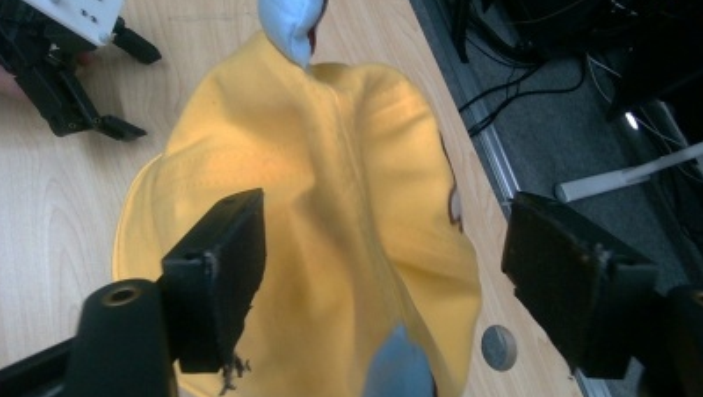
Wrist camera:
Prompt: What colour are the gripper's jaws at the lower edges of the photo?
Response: They are black.

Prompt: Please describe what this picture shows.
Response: A piece of yellow fabric with light blue parts lies on a pale wooden table between two gripper jaws, with another robot gripper at the upper left and cables on the floor to the right.

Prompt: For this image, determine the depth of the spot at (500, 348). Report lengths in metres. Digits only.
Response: 0.4

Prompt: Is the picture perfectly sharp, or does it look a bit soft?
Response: It looks a bit soft, with little fine detail.

